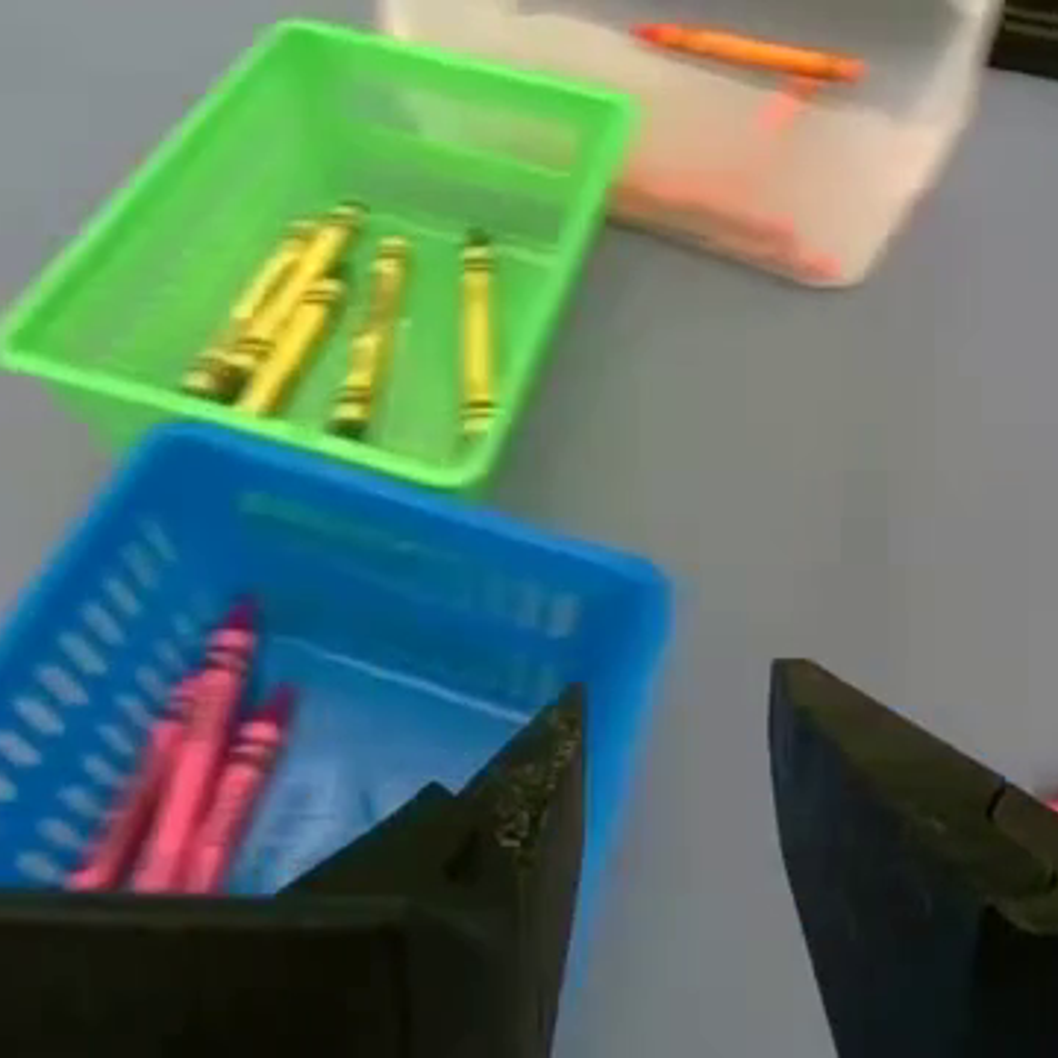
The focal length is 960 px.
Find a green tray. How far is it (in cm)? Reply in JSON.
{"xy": [412, 130], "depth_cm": 29.6}
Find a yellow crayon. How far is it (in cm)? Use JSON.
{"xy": [354, 412], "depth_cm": 26.0}
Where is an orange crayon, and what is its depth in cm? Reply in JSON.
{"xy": [739, 48], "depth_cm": 37.0}
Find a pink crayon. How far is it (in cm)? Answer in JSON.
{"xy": [260, 733], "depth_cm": 21.1}
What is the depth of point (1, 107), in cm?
33.5
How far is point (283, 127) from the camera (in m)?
0.285
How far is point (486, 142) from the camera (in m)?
0.293
